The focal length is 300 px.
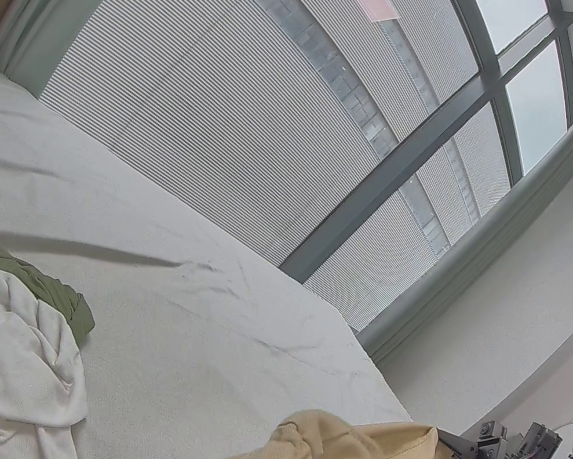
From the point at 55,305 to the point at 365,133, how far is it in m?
1.483

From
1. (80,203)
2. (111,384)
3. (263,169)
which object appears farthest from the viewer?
(263,169)

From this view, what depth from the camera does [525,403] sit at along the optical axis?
63.35 inches

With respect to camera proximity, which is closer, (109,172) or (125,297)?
(125,297)

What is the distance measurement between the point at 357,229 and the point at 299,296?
51.3 cm

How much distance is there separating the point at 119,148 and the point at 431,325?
2.120 m

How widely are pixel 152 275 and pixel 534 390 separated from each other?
265.0cm

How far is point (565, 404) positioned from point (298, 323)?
7.605ft

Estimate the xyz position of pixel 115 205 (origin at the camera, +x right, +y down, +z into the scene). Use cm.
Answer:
(-38.5, -7.0, 64.6)

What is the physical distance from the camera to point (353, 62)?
4.290ft

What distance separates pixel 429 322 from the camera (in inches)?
76.56

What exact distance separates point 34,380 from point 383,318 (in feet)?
6.257

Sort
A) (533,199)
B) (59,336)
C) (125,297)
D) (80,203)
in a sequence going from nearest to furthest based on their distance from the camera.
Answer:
(59,336)
(125,297)
(80,203)
(533,199)

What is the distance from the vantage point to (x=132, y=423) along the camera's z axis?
0.249 m

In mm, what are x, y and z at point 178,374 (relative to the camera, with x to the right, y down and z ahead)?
(-153, 192, 365)

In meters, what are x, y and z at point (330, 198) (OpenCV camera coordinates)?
(0.226, -0.166, 1.580)

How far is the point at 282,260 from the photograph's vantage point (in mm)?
1625

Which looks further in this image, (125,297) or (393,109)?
(393,109)

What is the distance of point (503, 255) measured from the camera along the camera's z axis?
74.70 inches

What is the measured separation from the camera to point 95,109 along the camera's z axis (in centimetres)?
98.3

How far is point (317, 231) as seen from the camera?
1613 mm

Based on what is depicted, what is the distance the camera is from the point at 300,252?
1.607 metres

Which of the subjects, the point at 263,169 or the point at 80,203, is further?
the point at 263,169
